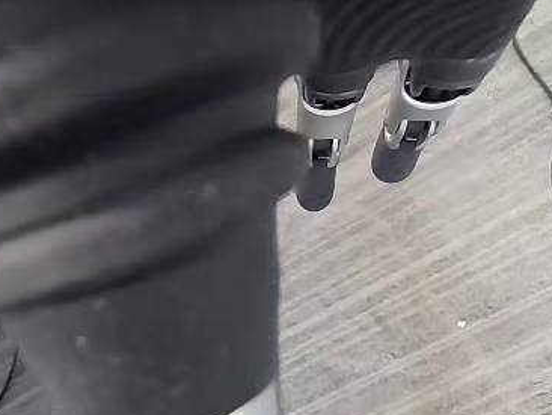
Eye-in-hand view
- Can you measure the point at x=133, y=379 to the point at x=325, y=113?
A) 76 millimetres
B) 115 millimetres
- B) 115 millimetres
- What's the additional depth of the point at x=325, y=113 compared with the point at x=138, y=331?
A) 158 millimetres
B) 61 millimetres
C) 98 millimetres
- C) 98 millimetres
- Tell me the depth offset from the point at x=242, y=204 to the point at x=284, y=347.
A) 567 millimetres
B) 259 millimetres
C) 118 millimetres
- A) 567 millimetres
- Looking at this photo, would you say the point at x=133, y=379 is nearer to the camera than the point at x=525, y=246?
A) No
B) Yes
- B) Yes
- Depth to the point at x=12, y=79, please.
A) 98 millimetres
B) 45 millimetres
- B) 45 millimetres
